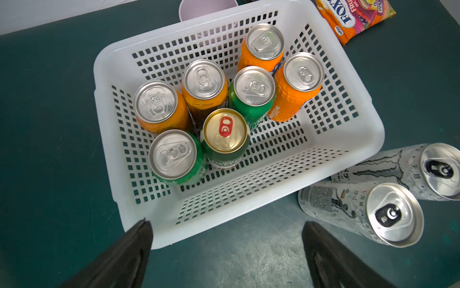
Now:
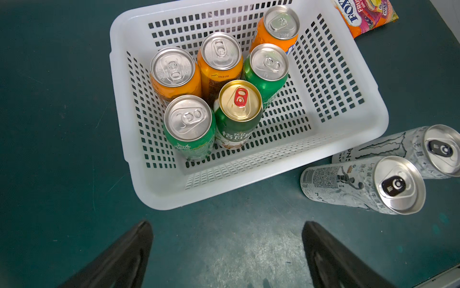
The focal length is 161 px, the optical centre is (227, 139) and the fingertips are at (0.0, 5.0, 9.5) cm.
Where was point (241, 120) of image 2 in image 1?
[226, 152]
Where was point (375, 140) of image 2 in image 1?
[371, 157]
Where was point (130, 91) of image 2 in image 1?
[117, 126]
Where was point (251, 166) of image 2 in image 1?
[243, 193]
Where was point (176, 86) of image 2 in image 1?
[160, 121]
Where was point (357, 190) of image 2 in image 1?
[351, 219]
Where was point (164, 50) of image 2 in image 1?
[145, 84]
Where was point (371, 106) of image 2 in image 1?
[366, 121]
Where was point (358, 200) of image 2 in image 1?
[352, 228]
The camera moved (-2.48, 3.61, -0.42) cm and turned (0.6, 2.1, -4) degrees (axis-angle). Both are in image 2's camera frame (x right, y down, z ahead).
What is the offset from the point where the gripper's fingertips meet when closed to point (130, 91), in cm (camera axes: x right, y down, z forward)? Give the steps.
Same point in image 1: (117, 126)
Lens distortion: small
With the camera's turn undone = (117, 126) rotated by (-0.6, -2.1, 4) degrees = (109, 119)
Parallax in y = 119 - 91 = 28 px
Pixels from centre = 119 - 139 = -20 px
Depth = (focal length * move down - pixels from centre * move ahead) / parallax = (161 * 3.61 - (-20) * (-0.42)) / 28 = (581.21 - 8.4) / 28 = 572.81 / 28 = 20.5 cm
Right of the camera: about -12.3 cm
Down from the camera: about -5.7 cm
From the fingertips = (right, down, depth) - fingertips = (-12.3, -5.7, 20.5) - (0.0, 5.0, 9.5) = (-12.3, -10.7, 11.0) cm
If I closed now, would that point be between the fingertips? no
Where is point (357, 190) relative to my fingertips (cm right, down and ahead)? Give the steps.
Same point in image 1: (351, 219)
Lens distortion: small
With the camera's turn undone = (351, 219) rotated by (-0.6, -2.1, 4) degrees = (337, 227)
Parallax in y = 227 - 190 = 37 px
Pixels from centre = 227 - 139 = 88 px
Depth = (focal length * move down - pixels from centre * move ahead) / parallax = (161 * 3.61 - 88 * (-0.42)) / 37 = (581.21 - (-36.96)) / 37 = 618.17 / 37 = 16.7 cm
Right of the camera: about 13.5 cm
Down from the camera: about 5.0 cm
From the fingertips = (right, down, depth) - fingertips = (13.5, 5.0, 16.7) - (0.0, 5.0, 9.5) = (13.5, 0.0, 7.2) cm
If I closed now, would that point be between the fingertips? no
